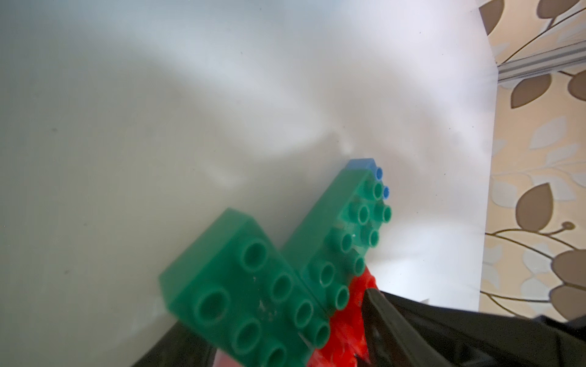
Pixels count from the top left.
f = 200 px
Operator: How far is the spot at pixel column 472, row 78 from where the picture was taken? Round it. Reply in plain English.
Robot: The camera is 14 inches from the spot at pixel column 472, row 78.
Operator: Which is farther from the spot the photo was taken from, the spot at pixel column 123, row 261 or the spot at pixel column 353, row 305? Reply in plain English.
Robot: The spot at pixel column 353, row 305 is the farther one.
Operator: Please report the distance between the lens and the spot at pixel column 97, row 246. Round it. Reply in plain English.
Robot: Close to 3 inches.
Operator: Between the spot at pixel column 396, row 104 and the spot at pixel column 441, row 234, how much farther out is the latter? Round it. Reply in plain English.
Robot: It's 4 inches deeper.
